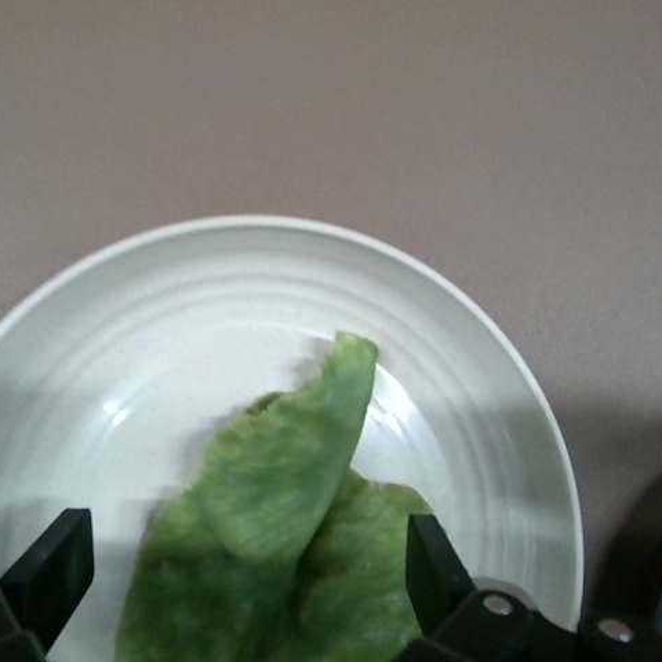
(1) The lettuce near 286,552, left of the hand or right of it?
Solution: Right.
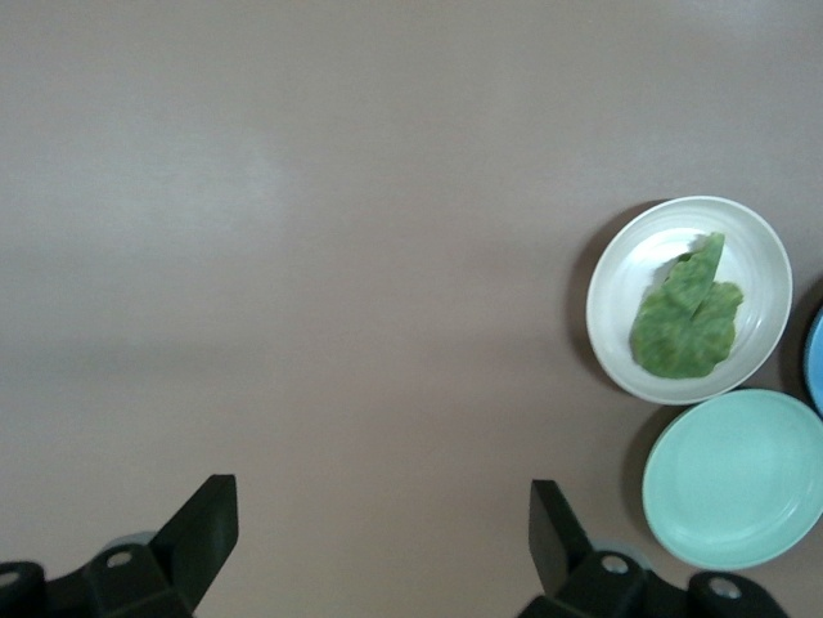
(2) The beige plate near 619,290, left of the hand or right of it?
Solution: Right.
